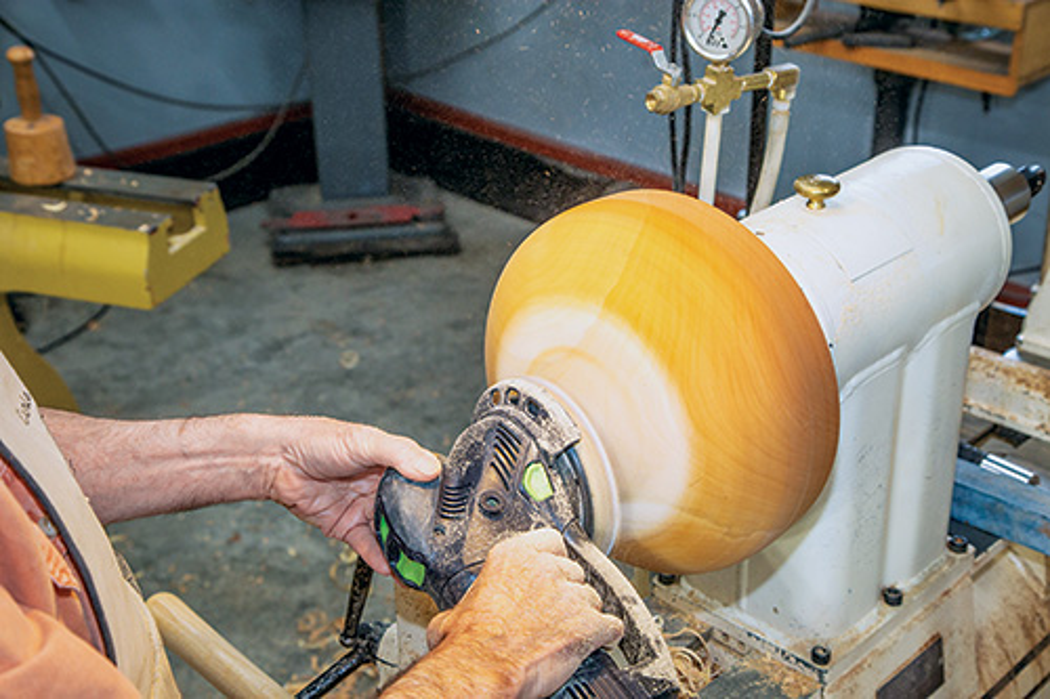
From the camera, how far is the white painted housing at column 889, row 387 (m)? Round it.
1.47 m
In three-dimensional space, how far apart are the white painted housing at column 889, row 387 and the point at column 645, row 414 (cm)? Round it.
26 cm
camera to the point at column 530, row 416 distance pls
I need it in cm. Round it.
135 cm
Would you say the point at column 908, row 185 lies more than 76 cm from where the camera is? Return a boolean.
True
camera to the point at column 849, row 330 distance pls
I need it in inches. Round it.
55 in
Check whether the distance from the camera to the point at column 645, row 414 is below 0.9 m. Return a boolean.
False
